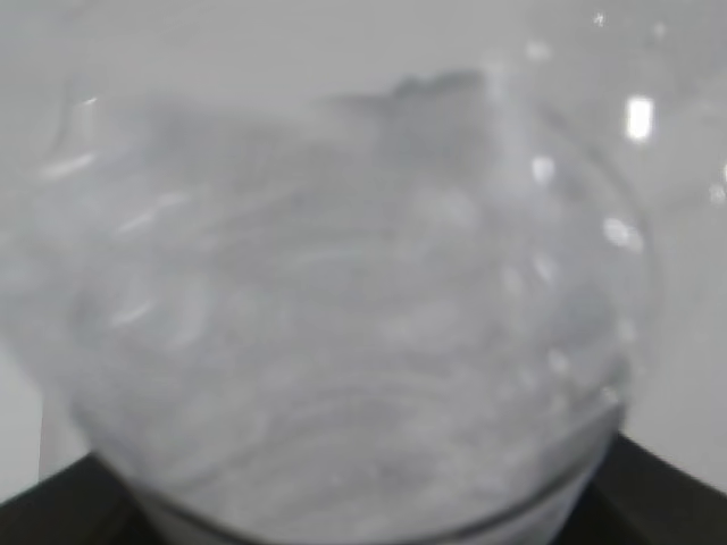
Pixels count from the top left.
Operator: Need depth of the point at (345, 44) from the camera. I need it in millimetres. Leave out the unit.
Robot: 329
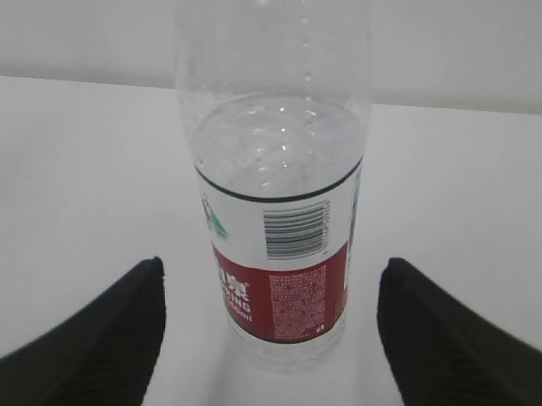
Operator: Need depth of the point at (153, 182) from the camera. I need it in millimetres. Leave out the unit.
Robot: 330
